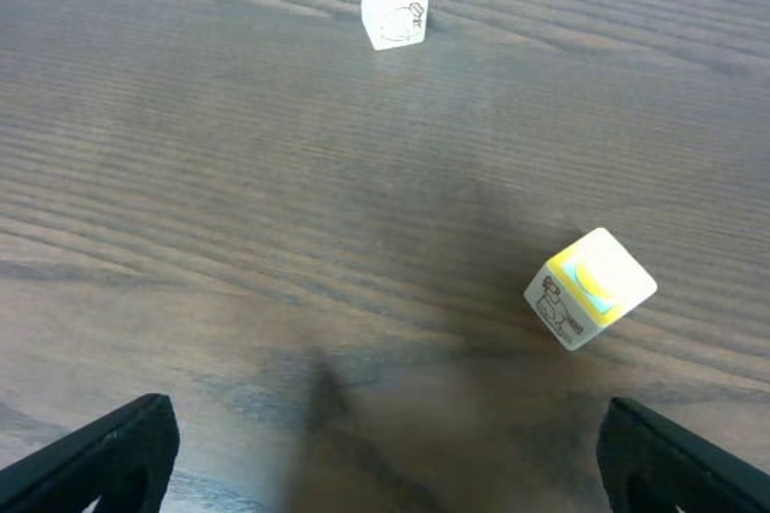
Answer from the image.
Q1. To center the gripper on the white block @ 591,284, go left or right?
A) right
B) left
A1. A) right

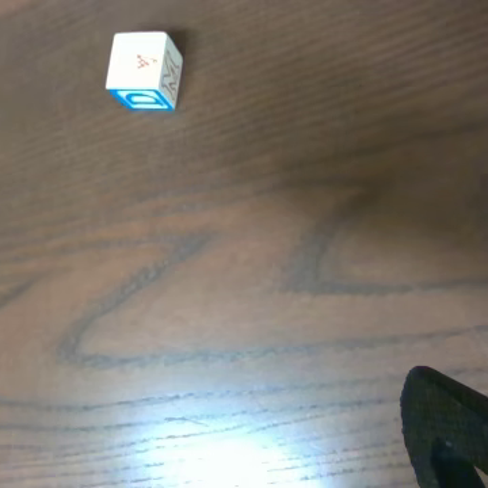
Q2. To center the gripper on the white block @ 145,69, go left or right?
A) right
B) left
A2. B) left

